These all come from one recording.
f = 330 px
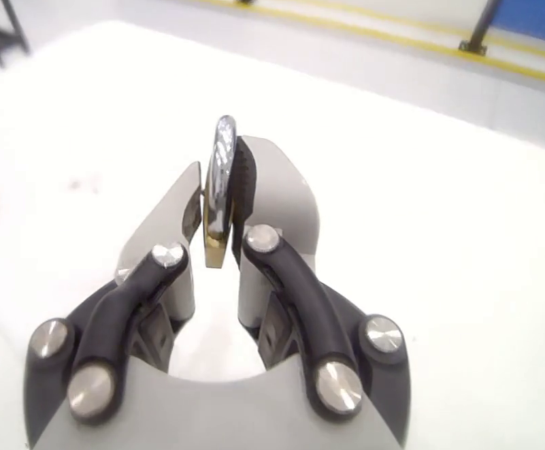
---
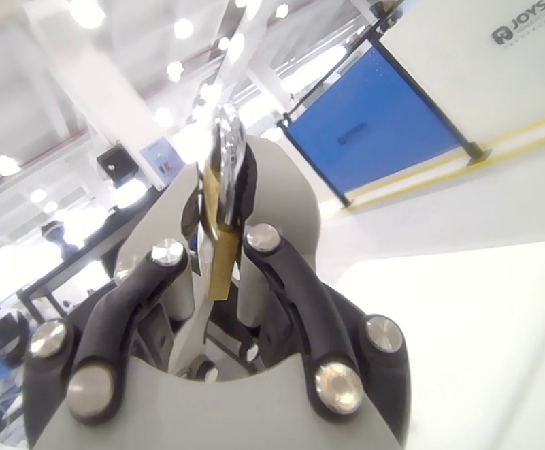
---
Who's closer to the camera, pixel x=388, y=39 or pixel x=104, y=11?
pixel x=388, y=39
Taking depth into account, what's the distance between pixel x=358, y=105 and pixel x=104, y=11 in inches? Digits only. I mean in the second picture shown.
108
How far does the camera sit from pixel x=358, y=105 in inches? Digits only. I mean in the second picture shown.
107
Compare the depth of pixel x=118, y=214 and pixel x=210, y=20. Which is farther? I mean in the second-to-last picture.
pixel x=210, y=20
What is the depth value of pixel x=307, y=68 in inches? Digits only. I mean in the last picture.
233
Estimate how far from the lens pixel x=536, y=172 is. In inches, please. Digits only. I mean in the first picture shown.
13
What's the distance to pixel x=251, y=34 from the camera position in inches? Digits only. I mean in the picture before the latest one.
71
